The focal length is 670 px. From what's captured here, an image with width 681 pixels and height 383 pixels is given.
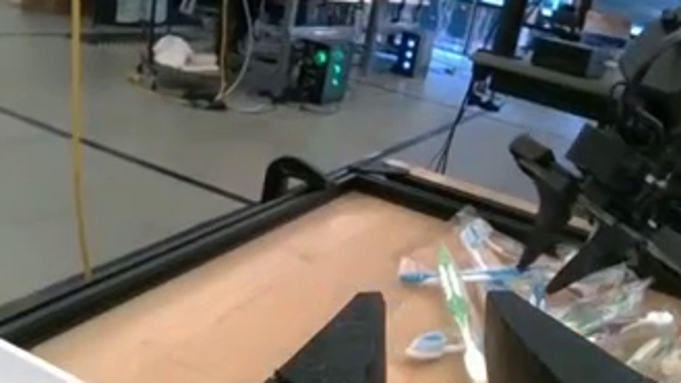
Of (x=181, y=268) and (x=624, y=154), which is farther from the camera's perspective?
(x=181, y=268)

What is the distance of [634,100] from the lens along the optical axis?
49.8 cm

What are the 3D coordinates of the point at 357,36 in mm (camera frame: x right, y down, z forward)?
(141, -1247, 5396)

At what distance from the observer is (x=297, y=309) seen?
521 millimetres

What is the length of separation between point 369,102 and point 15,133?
8.837ft

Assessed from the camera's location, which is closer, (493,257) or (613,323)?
(613,323)

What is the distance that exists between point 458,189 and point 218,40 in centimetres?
422.0

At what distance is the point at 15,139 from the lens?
3321 millimetres

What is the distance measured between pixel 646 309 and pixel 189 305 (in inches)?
16.95

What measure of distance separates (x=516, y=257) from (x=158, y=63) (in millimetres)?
4428

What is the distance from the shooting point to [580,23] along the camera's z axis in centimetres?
107.9

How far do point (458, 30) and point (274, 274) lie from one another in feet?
16.239

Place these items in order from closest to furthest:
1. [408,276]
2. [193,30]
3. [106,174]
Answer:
[408,276] < [106,174] < [193,30]

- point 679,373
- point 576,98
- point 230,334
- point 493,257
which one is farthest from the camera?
point 576,98

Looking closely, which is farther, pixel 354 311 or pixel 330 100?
pixel 330 100

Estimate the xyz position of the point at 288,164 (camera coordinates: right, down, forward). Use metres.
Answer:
(-0.058, -0.031, 0.768)

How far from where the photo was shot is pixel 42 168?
119.85 inches

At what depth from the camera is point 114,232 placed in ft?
8.445

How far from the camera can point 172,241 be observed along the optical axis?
56.2 centimetres

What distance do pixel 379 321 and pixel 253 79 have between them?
514.0cm

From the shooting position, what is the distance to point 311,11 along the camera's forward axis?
5236mm

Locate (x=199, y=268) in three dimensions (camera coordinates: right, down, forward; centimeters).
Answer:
(-11.5, 6.3, 55.7)

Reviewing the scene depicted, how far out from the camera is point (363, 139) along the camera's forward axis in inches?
177.25
